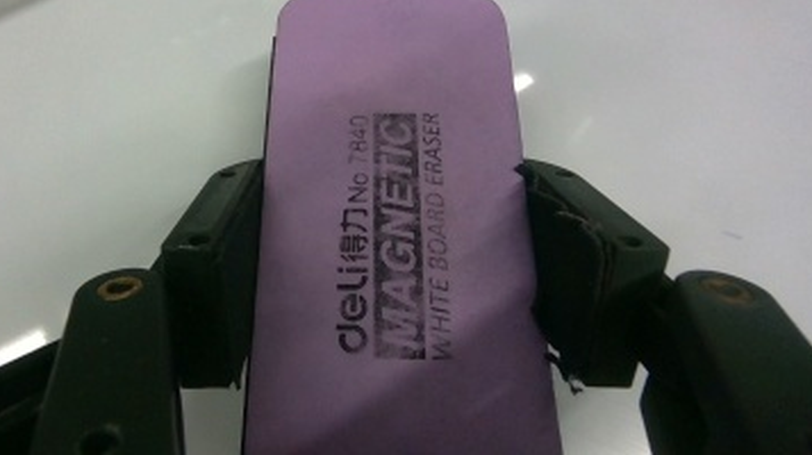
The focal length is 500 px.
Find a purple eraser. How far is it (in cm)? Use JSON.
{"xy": [399, 367], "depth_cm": 7.6}
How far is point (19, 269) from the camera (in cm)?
12.1
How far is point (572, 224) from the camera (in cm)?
7.2
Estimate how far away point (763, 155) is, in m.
0.123
